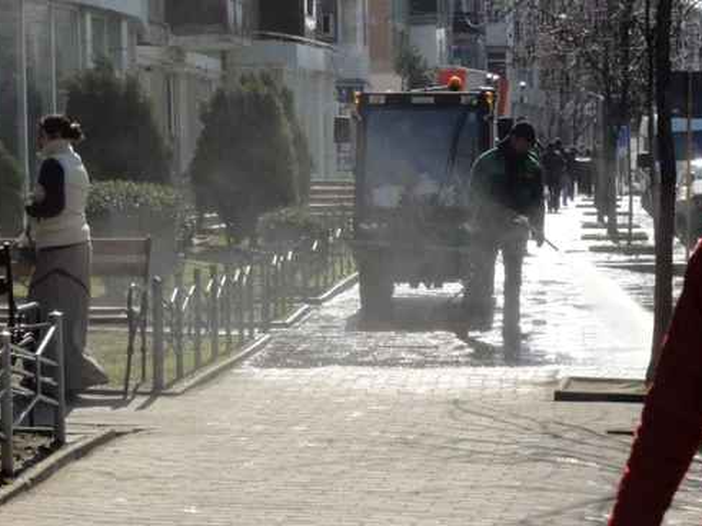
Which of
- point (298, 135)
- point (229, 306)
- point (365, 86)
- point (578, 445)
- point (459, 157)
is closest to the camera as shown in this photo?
point (578, 445)

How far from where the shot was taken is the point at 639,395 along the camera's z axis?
11500 mm

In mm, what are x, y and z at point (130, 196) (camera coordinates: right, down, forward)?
(-2430, -734, 20104)

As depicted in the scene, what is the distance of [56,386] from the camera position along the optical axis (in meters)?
9.25

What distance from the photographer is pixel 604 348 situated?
1545cm

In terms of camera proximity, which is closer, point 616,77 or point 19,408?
point 19,408

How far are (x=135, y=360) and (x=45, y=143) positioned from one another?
111 inches

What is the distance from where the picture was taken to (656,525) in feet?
12.1

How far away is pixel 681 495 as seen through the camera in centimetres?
830

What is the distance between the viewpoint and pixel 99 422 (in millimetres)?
10515

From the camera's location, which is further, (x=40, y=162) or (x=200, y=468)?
(x=40, y=162)

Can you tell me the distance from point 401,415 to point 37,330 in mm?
2313

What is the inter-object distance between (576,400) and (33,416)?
139 inches

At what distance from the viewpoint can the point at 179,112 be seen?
3967cm

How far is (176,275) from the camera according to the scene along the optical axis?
45.5 feet

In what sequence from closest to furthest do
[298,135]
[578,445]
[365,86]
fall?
1. [578,445]
2. [298,135]
3. [365,86]

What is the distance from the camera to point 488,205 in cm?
1650

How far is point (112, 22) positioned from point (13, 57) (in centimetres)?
485

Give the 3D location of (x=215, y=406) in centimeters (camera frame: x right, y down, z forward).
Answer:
(-84, 89, 1131)

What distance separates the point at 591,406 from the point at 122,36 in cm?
2105

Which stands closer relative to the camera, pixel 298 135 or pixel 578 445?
pixel 578 445

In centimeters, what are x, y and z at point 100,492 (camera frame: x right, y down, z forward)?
(-115, 105, 836)

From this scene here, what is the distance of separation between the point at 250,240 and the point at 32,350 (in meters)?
19.5
